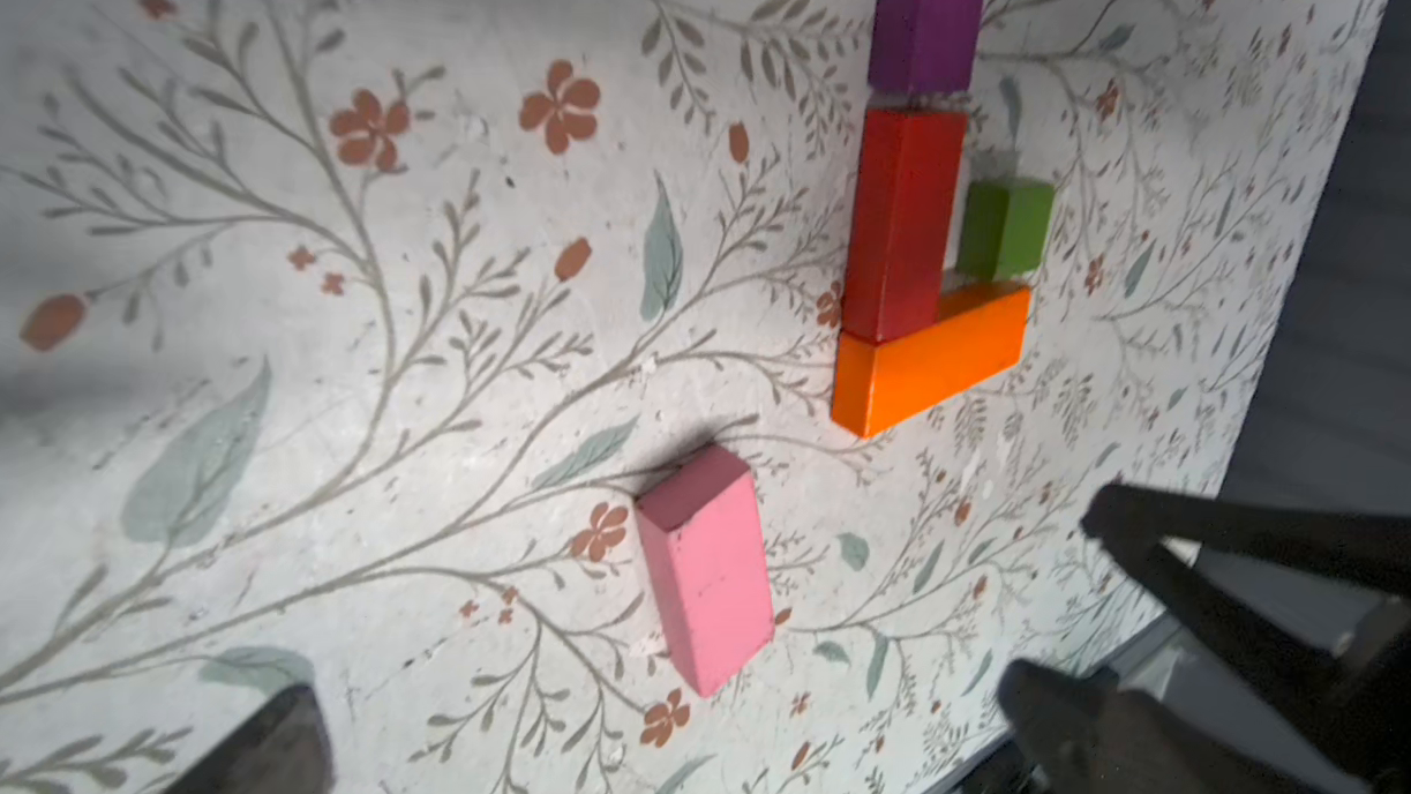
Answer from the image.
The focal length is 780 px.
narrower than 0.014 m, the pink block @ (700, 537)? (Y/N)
N.
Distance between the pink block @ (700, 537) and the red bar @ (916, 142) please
0.108 m.
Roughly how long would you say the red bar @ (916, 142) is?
0.060 m.
